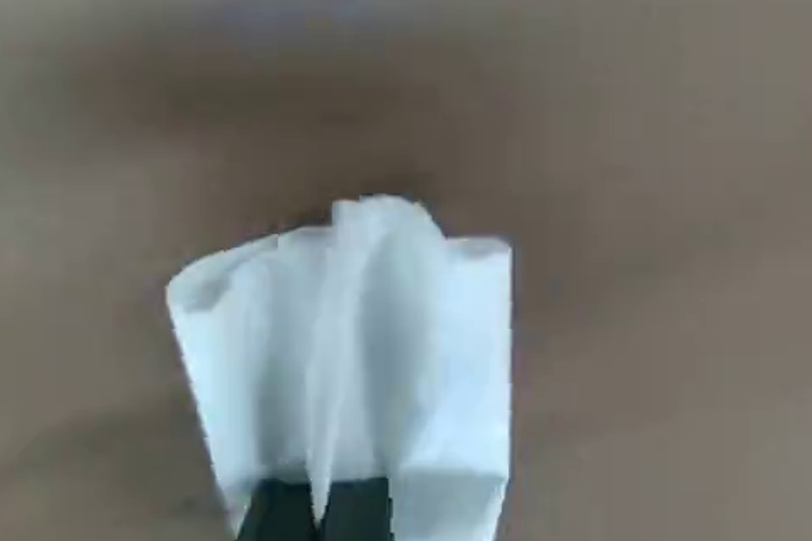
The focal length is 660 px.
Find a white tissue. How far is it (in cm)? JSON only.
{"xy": [346, 345], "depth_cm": 14.2}
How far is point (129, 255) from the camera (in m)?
0.140
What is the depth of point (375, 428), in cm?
14.5
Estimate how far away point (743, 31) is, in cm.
13.6
